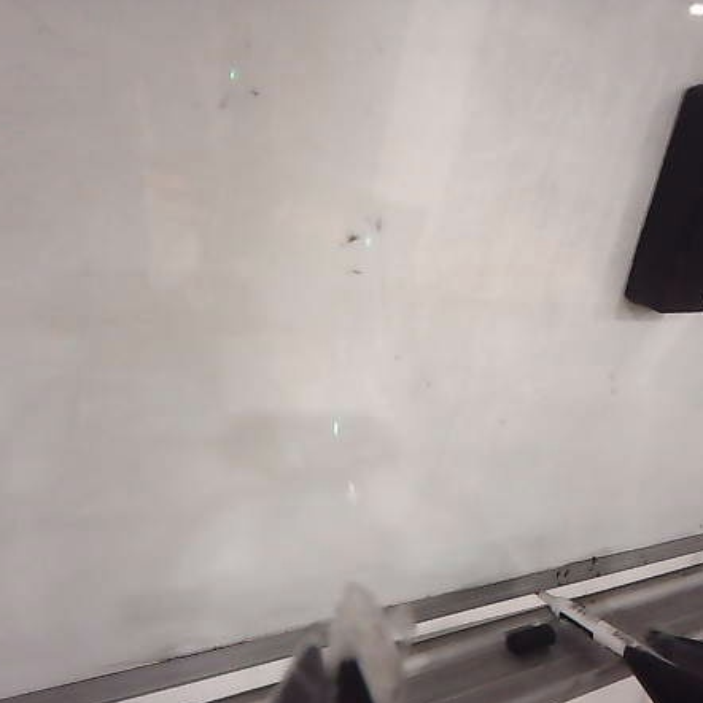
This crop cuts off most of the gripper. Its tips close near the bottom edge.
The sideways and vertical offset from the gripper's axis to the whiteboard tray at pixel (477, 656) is 6.1 cm right and 31.2 cm down.
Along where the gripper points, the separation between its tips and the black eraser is 34.1 cm.
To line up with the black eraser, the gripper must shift right.
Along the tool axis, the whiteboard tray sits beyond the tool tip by 26.6 cm.
